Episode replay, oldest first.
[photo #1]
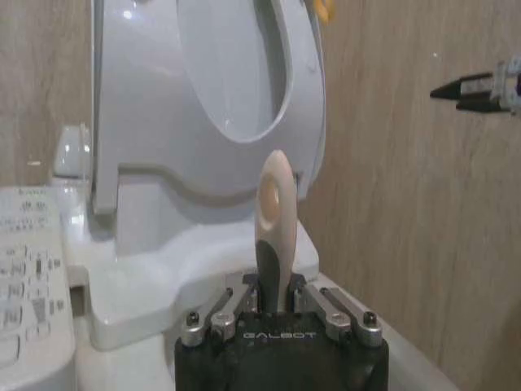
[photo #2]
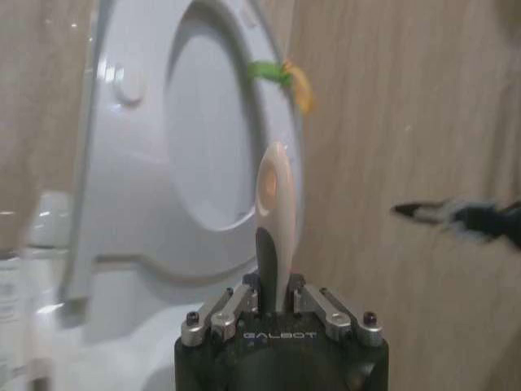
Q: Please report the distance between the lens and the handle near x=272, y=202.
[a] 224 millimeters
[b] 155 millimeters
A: [b] 155 millimeters
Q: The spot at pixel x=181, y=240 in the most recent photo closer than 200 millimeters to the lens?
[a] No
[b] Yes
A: [a] No
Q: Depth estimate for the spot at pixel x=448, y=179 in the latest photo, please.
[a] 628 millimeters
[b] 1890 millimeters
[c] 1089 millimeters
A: [a] 628 millimeters
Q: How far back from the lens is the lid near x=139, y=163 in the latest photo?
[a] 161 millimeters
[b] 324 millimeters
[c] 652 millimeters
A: [b] 324 millimeters
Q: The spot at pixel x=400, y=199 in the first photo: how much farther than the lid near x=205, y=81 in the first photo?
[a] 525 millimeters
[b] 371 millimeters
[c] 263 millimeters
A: [c] 263 millimeters
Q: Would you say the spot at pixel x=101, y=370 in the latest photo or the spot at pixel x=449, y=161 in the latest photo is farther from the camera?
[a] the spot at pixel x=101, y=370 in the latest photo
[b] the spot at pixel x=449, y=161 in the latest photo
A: [b] the spot at pixel x=449, y=161 in the latest photo
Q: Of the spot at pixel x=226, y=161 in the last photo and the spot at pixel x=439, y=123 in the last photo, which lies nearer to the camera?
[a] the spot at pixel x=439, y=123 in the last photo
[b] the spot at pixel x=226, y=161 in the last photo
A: [b] the spot at pixel x=226, y=161 in the last photo
